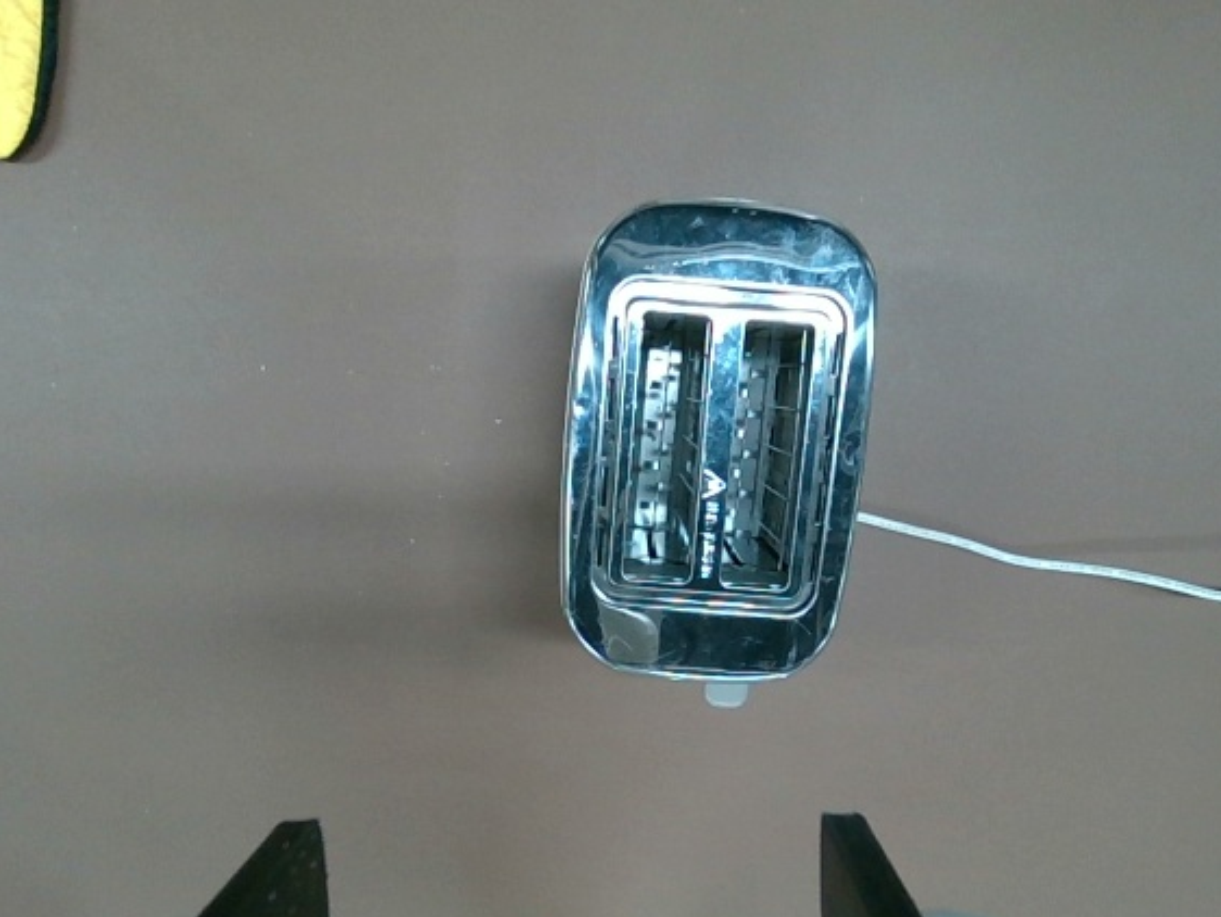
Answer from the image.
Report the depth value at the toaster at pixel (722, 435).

43.3 centimeters.

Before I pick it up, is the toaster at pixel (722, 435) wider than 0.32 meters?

No.

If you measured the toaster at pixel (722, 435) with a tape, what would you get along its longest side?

24.3 centimeters.

